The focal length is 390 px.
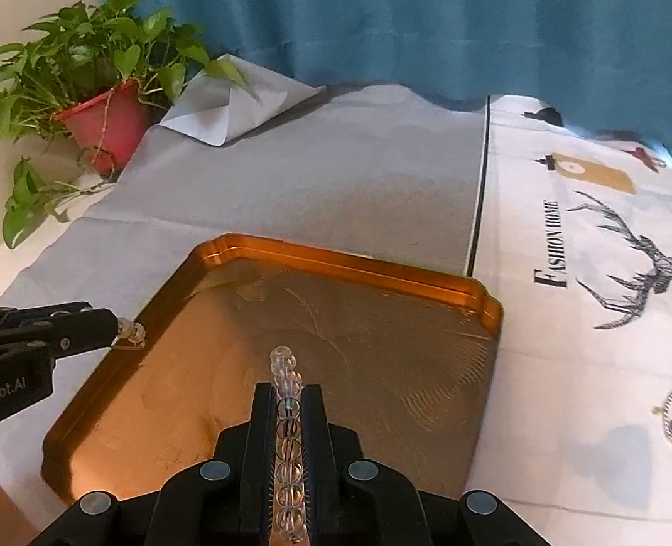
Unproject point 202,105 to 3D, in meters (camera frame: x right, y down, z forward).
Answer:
(-0.193, -0.255, 0.519)

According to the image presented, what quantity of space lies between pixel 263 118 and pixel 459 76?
0.296 m

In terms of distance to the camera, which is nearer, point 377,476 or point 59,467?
point 377,476

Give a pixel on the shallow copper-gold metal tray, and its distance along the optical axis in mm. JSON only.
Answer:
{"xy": [409, 283], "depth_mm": 281}

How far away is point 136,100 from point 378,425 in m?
0.538

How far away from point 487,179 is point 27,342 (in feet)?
1.352

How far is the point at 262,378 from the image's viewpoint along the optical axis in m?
0.241

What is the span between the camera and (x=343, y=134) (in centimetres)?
50.9

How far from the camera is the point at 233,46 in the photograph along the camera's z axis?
1.779 feet

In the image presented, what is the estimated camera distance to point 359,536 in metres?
0.057

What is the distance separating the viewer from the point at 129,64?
352 millimetres

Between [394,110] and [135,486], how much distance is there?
571mm

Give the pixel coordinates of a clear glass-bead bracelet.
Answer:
(287, 433)

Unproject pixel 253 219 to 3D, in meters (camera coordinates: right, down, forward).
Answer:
(-0.082, -0.055, 0.382)

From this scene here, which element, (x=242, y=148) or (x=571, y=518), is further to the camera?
(x=242, y=148)

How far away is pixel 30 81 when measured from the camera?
374 mm

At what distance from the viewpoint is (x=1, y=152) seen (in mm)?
437

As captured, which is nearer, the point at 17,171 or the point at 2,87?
the point at 2,87

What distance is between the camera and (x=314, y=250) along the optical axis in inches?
12.14
